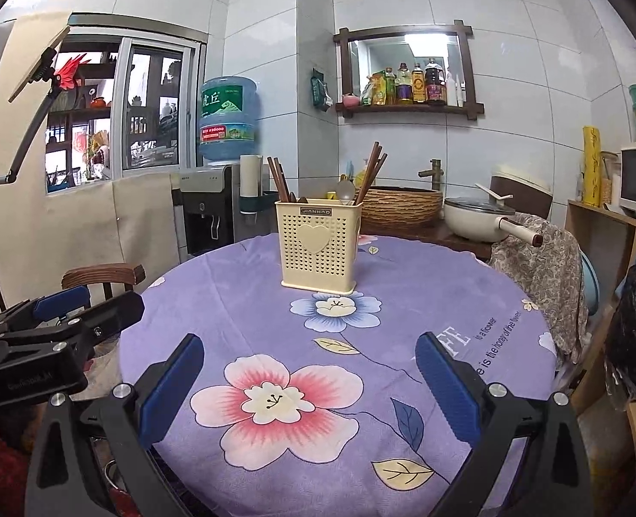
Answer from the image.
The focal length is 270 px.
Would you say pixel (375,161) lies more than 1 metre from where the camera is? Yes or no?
no
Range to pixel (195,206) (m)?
1.064 metres
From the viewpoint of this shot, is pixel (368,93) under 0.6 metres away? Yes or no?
no
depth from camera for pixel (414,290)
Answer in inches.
17.7 inches
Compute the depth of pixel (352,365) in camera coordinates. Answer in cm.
28.1 centimetres
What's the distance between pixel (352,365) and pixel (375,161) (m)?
0.335 metres
